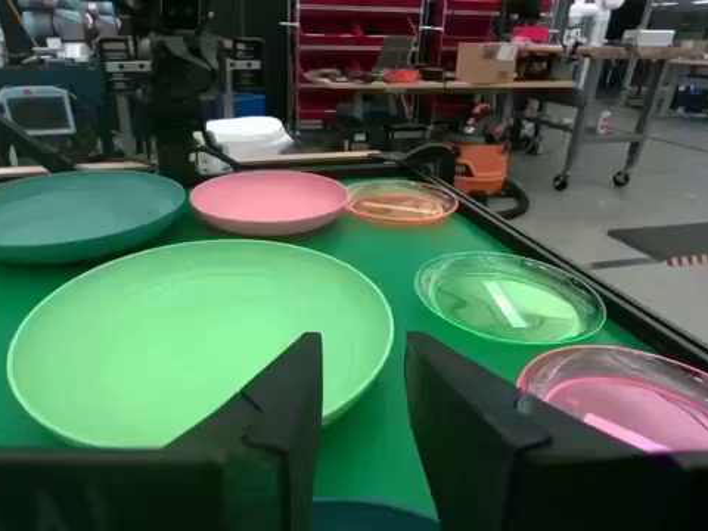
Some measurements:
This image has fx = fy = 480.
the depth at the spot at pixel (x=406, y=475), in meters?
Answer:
0.257
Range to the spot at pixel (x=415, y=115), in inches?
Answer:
141.2
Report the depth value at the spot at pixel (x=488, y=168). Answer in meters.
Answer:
3.123
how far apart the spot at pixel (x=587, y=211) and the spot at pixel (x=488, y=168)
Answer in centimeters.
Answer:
66.9
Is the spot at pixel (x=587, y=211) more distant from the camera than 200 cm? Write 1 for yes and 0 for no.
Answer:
1
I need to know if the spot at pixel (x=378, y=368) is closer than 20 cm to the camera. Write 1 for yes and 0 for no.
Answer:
0
